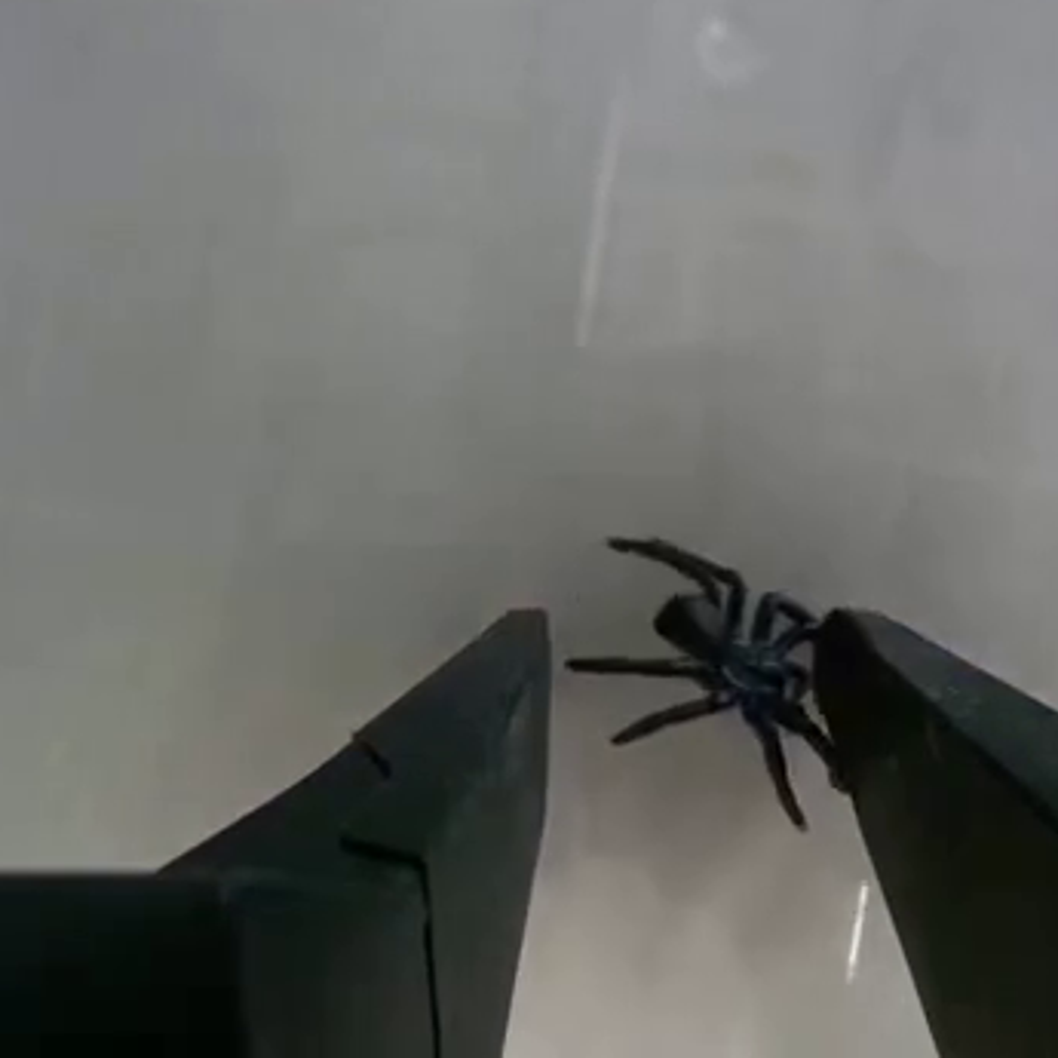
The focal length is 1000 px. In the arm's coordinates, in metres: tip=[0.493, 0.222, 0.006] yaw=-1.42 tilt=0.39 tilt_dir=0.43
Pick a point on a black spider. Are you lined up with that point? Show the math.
Black spider: at (722, 667)
Spot straight below the gripper: (722, 676)
Offset right in the image ≈ 0.000 m
Offset up in the image ≈ 0.001 m
Image right, in the arm's axes = (cos(yaw), sin(yaw)) = (cos(-1.42), sin(-1.42)) = (0.150, -0.989)
Image up, in the arm's axes = (-sin(yaw), cos(yaw)) = (0.989, 0.150)
Move = offset right × image right + offset up × image up = 0.000 × (0.150, -0.989) + 0.001 × (0.989, 0.150) = (0.001, 0.000) m
New position = tip + move = (0.493, 0.222) + (0.001, 0.000) = (0.494, 0.222) m
Length of the move = √(0.001² + 0.000²) = 0.001 m
Lined up (within 0.02 m)? 0.001 < 0.02, so yes
